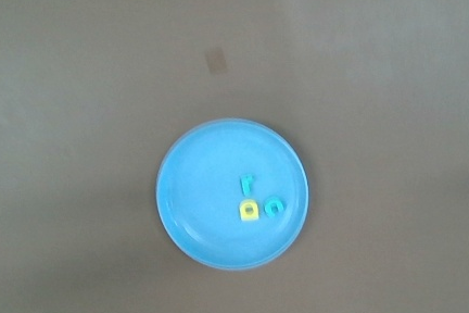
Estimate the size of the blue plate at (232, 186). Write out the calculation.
Actual size ≈ 19.7 cm
Opposite edges: (156, 193), (307, 193)
Size in pixels = 307 - 156 = 151 px
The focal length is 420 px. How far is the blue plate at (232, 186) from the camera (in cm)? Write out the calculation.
Distance = focal length × actual size / size in pixels = 420 × 19.7 / 151 = 54.8 cm
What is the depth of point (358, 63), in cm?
54.7
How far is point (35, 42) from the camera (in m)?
0.542
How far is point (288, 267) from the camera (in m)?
0.586
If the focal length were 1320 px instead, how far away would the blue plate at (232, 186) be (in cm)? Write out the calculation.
Distance = focal length × actual size / size in pixels = 1320 × 19.7 / 151 = 172.2 cm
